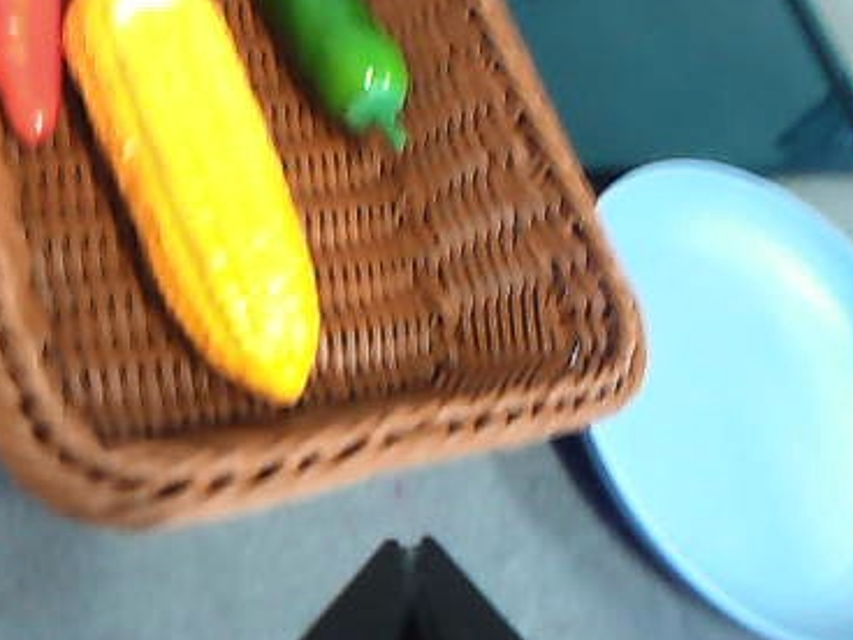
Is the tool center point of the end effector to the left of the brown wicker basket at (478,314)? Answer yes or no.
yes
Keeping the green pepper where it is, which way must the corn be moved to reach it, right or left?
right
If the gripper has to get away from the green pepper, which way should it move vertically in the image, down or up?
down
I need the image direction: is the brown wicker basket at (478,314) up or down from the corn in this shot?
down
